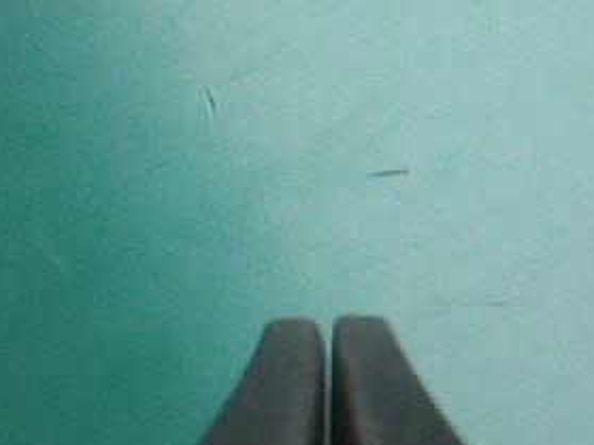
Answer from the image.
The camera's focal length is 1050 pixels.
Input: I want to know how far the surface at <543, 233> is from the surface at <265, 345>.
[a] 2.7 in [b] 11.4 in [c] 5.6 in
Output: [c] 5.6 in
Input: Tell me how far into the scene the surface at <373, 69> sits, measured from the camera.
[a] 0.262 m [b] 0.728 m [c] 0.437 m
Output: [a] 0.262 m
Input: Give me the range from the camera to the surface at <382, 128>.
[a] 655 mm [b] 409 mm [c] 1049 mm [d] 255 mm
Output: [d] 255 mm
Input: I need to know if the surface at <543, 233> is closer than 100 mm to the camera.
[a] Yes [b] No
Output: [b] No
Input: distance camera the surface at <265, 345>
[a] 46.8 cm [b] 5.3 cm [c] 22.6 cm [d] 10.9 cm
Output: [d] 10.9 cm
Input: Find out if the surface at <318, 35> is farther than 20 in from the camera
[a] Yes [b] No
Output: [b] No
